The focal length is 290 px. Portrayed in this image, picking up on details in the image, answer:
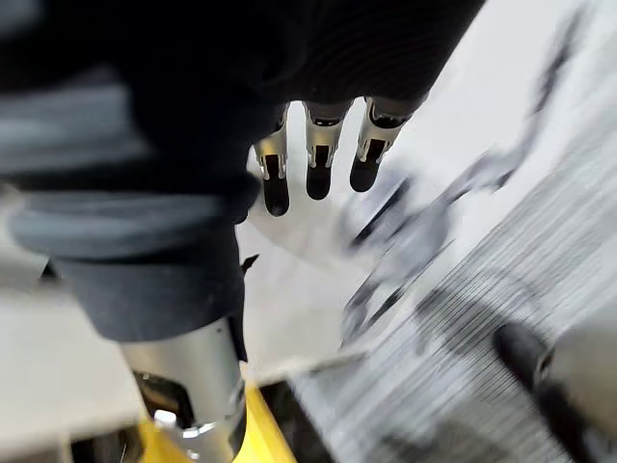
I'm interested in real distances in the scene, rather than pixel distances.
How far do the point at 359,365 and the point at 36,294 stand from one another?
0.628 meters

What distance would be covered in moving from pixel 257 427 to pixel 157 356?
640 mm

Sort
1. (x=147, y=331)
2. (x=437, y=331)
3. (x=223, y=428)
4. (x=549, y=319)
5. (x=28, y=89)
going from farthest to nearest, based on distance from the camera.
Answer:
(x=437, y=331) → (x=549, y=319) → (x=223, y=428) → (x=147, y=331) → (x=28, y=89)

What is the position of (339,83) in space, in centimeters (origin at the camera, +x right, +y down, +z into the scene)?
(0.9, -3.7, 6.7)

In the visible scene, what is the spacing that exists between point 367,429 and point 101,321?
0.700 m

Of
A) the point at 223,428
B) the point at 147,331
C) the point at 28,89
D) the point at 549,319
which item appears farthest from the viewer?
the point at 549,319

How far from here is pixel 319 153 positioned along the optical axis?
14.7 cm

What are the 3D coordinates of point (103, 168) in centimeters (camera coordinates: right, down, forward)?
(-3.0, -1.1, 4.5)

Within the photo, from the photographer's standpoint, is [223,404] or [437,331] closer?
[223,404]

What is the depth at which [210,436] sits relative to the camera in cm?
7.9

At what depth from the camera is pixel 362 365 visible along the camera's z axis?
0.641 m

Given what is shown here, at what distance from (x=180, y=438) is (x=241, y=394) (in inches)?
0.70

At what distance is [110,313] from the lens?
0.186 ft

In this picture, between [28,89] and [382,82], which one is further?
[382,82]

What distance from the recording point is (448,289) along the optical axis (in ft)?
1.878

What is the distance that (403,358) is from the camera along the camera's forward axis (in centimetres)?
60.1

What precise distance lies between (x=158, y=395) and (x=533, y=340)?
0.604 meters

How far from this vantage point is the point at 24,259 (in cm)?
11.0

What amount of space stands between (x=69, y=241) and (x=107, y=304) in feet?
0.046

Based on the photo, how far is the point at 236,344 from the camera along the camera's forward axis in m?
0.073

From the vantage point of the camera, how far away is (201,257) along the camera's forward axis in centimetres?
5.8

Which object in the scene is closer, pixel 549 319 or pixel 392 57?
pixel 392 57

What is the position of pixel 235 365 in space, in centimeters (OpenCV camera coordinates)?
(-1.6, 3.2, 7.5)
